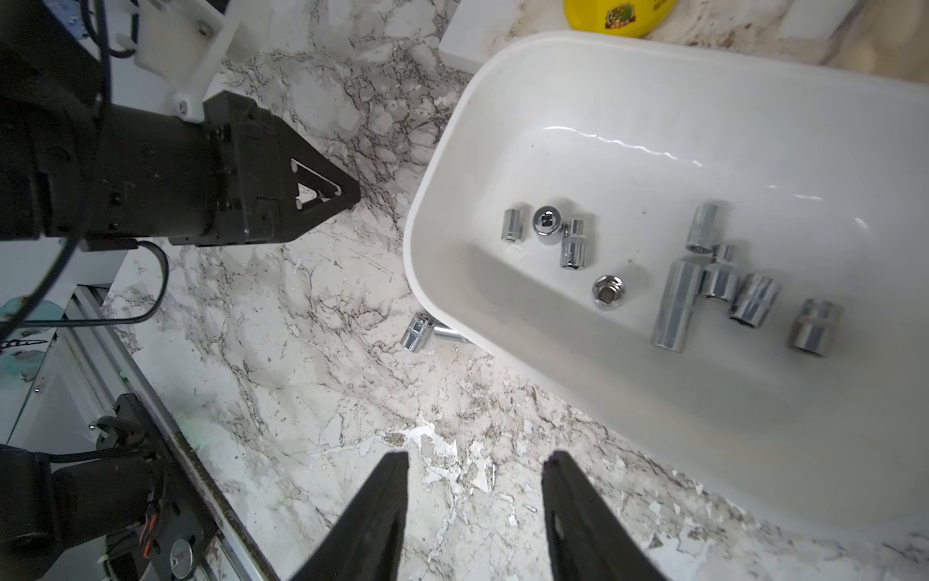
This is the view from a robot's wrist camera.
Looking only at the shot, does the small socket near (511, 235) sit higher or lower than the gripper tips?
Higher
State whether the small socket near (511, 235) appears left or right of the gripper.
Right
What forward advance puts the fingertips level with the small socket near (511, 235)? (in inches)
Roughly 6.3 inches
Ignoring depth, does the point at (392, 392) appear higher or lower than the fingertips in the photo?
Higher
